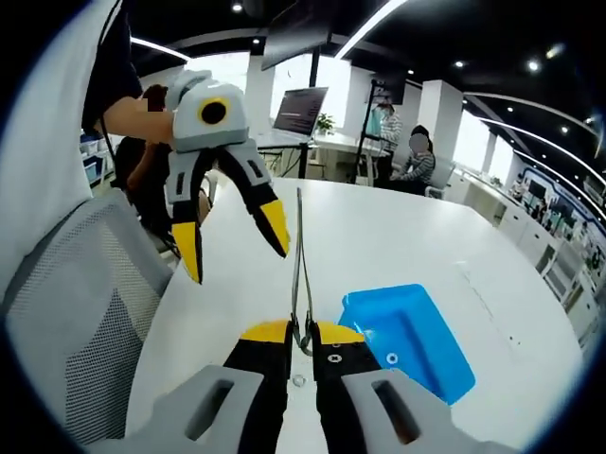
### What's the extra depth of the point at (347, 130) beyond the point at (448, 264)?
352.7 cm

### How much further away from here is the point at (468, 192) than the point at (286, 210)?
167.9 cm

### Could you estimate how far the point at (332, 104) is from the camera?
362.3 cm

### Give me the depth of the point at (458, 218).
63.5 cm

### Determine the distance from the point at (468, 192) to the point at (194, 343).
327.7 cm

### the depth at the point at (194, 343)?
17.8 cm

